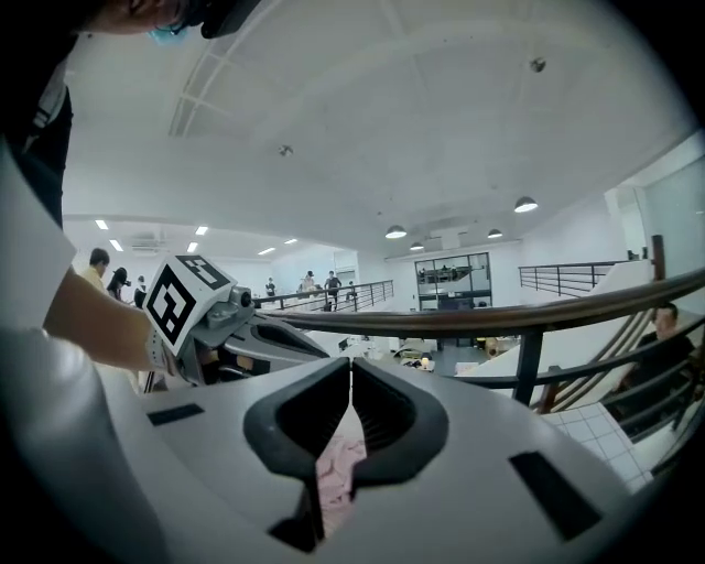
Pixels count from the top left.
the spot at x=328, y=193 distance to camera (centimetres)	382
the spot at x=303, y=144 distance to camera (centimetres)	235
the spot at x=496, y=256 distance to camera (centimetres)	550
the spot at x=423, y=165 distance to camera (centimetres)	309
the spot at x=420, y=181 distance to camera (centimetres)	361
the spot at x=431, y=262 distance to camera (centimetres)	697
